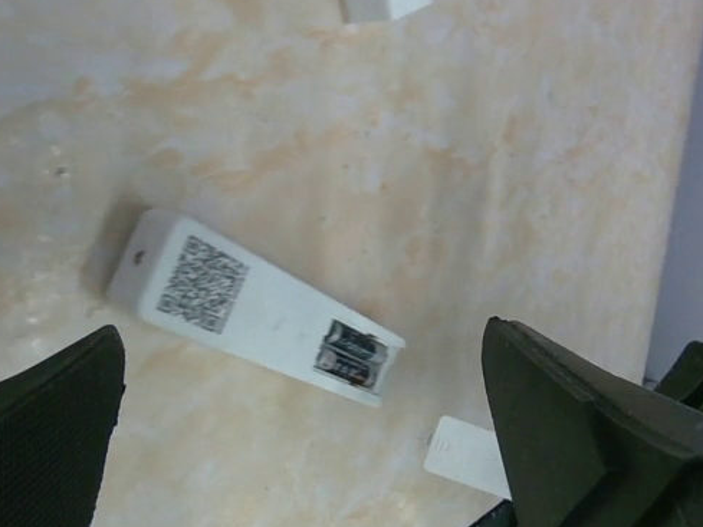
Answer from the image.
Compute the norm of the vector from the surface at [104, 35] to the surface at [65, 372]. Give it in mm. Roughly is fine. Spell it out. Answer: one hundred sixteen millimetres
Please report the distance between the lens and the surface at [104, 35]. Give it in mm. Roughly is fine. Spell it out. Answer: one hundred seventy-eight millimetres
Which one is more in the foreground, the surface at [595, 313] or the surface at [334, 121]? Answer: the surface at [334, 121]
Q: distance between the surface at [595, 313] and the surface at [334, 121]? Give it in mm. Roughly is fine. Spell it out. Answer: four hundred six millimetres
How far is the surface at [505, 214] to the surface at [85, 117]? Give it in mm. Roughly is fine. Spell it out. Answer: two hundred eighty-four millimetres
